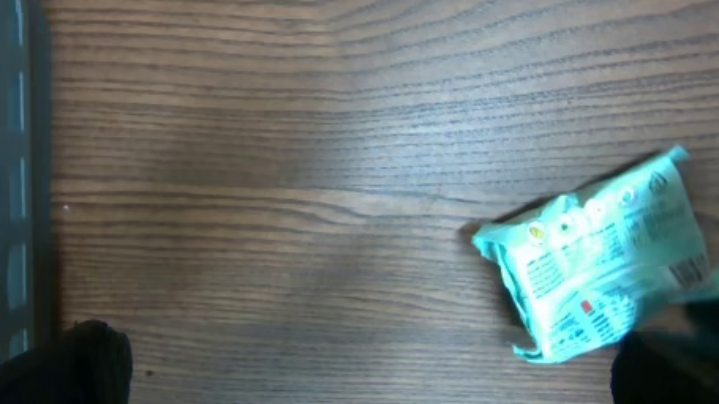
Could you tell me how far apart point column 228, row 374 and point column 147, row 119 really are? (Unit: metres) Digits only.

0.138

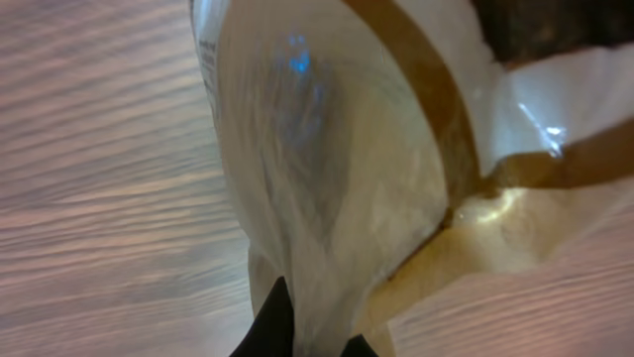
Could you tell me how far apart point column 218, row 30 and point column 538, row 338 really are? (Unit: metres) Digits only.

0.379

